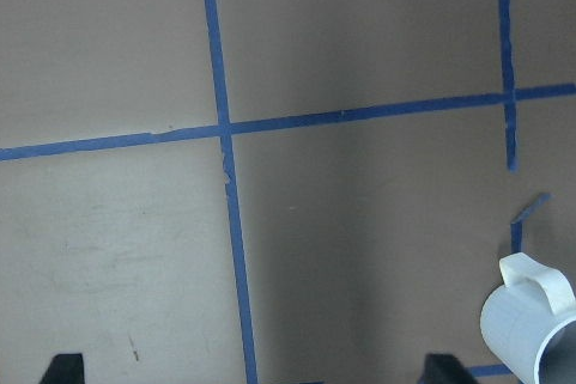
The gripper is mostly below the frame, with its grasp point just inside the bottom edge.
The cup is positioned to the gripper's right.
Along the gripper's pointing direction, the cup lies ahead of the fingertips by 25.3 centimetres.
